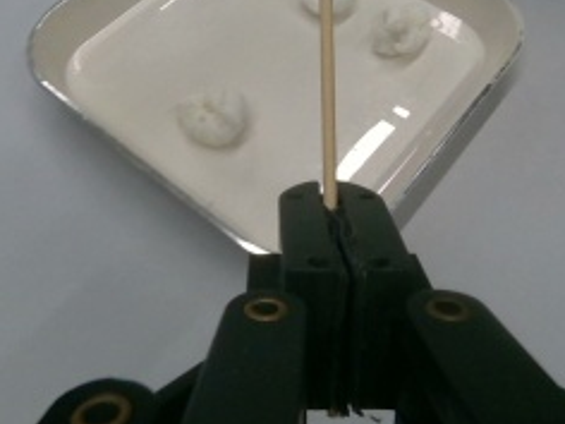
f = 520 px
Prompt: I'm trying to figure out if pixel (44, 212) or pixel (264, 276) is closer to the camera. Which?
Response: Pixel (264, 276) is in front.

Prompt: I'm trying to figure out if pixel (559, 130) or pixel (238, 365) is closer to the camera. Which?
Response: Pixel (238, 365) is in front.

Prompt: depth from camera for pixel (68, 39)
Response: Pixel (68, 39) sits about 20.3 cm away.

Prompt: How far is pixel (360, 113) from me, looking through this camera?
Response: Looks like 19.9 cm.

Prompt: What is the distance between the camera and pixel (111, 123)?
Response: I'd say 19.5 cm.

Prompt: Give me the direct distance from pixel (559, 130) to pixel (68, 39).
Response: Estimated: 19.6 cm.

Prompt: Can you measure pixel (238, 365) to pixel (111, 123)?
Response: About 15.5 cm, straight-line.

